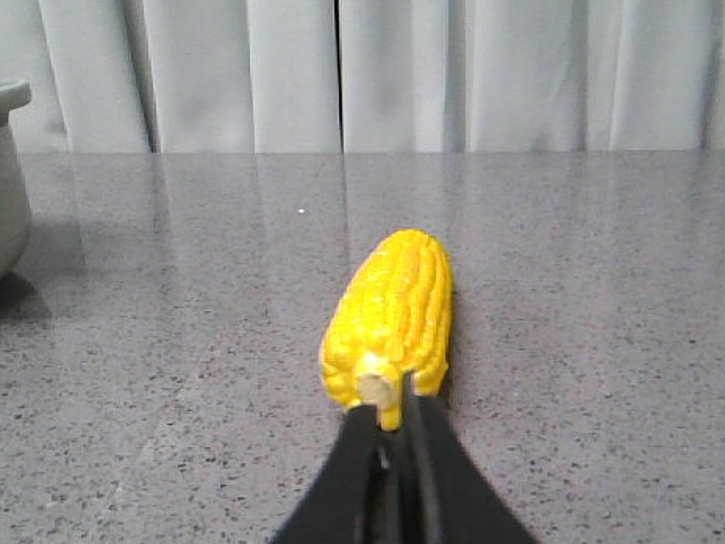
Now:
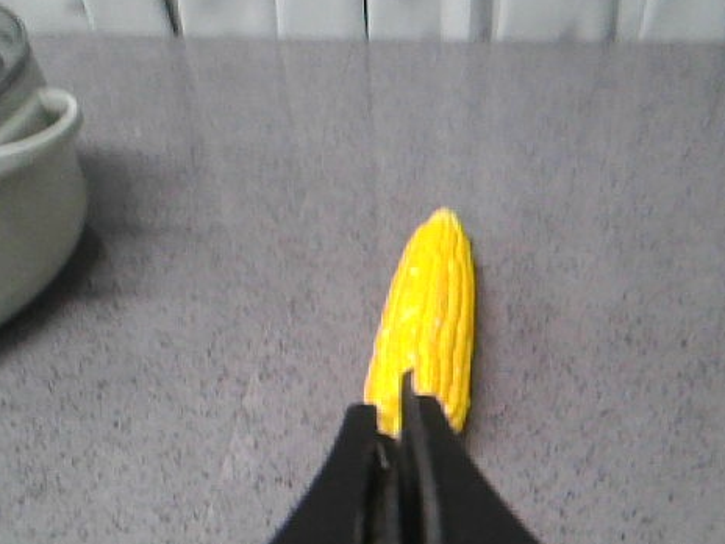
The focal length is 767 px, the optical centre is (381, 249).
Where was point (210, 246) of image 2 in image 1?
[160, 280]
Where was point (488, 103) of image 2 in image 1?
[463, 187]
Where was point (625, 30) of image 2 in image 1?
[595, 143]
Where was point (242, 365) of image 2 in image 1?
[181, 366]
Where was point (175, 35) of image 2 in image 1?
[152, 151]
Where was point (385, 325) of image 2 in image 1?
[347, 294]
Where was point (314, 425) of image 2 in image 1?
[261, 413]
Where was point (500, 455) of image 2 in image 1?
[487, 433]
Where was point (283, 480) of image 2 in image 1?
[216, 460]
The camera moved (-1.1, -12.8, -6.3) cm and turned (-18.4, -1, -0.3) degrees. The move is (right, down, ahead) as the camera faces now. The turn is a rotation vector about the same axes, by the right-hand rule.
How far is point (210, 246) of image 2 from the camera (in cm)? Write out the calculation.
Match in image 1: (160, 280)
Lens distortion: small
With the camera's turn undone = (160, 280) rotated by (18.4, 1, 0.3) degrees = (167, 27)
Disparity in y = 27 - 246 = -219 px
Pixels from centre = 27 - 249 = -222 px
Depth = (focal length * move down - pixels from centre * move ahead) / disparity = (767 * (-12.8) - (-222) * (-6.3)) / (-219) = (-9817.6 - 1398.6) / (-219) = -11216.2 / (-219) = 51.2 cm
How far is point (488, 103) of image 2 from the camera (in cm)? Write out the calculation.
Match in image 1: (463, 187)
Lens distortion: small
With the camera's turn undone = (463, 187) rotated by (18.4, 1, 0.3) degrees = (485, -77)
Disparity in y = -77 - 103 = -180 px
Pixels from centre = -77 - 249 = -326 px
Depth = (focal length * move down - pixels from centre * move ahead) / disparity = (767 * (-12.8) - (-326) * (-6.3)) / (-180) = (-9817.6 - 2053.8) / (-180) = -11871.4 / (-180) = 66.0 cm
